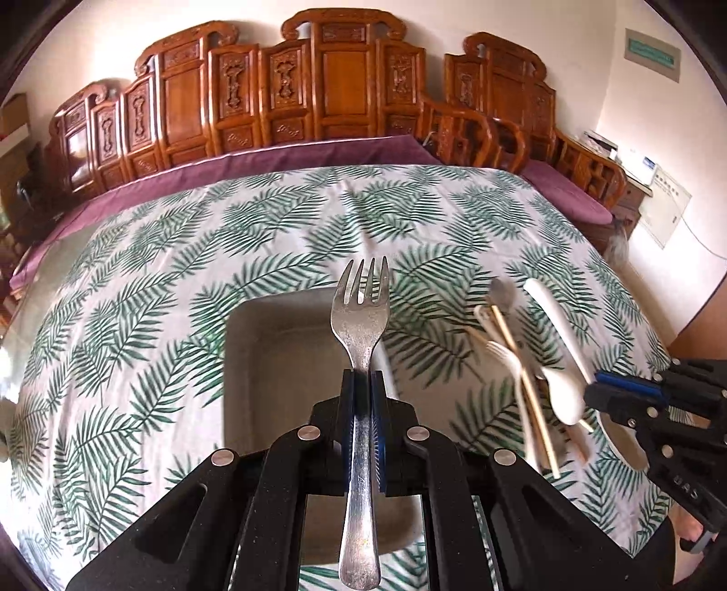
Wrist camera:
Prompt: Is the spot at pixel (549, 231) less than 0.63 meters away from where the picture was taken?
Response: yes

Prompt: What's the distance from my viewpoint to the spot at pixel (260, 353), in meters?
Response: That's 0.25 meters.

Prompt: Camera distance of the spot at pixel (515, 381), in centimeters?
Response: Somewhere near 25 centimeters.

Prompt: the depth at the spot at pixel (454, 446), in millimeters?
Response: 73 millimeters or so.

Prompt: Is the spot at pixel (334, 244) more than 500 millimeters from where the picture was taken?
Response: no

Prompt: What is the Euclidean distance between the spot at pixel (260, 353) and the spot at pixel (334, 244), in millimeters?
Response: Straight line: 186 millimeters.

